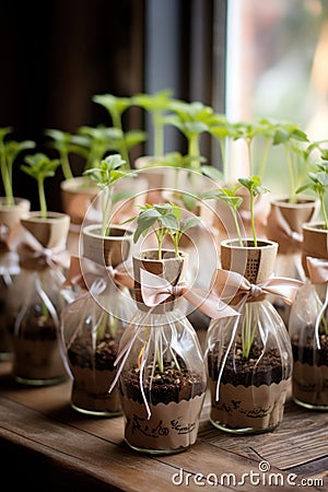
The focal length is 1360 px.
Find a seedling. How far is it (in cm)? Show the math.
Location: (106, 184)
Opposite edges: (104, 235), (112, 154)
Apparent span = √((112 - 104)² + (235 - 154)²) = 81 px
True span ≈ 7.2 cm
Distance = focal length · true span / apparent span = 1360 · 7.2 / 81 = 120.9 cm
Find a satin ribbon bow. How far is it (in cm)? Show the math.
Location: (182, 289)
Opposite edges: (140, 282), (237, 313)
Apparent span = √((237 - 140)² + (313 - 282)²) = 102 px
True span ≈ 8.7 cm
Distance = focal length · true span / apparent span = 1360 · 8.7 / 102 = 116.0 cm
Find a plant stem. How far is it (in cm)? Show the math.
Location: (290, 174)
Opposite edges: (285, 144), (292, 202)
Apparent span = √((292 - 285)² + (202 - 144)²) = 58 px
True span ≈ 5.7 cm
Distance = focal length · true span / apparent span = 1360 · 5.7 / 58 = 133.7 cm
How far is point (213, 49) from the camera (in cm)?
168.6
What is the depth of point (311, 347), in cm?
126.0
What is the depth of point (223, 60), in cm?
168.7
